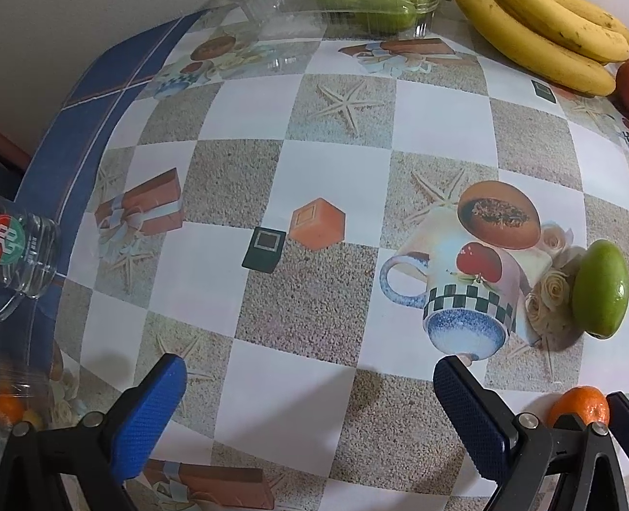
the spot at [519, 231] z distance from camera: 13.9 cm
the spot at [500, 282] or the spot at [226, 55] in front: the spot at [500, 282]
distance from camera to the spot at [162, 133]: 20.5 cm
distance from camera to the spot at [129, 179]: 20.3 cm
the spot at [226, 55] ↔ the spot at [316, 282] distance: 23.4 cm
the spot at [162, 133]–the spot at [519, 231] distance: 26.0 cm
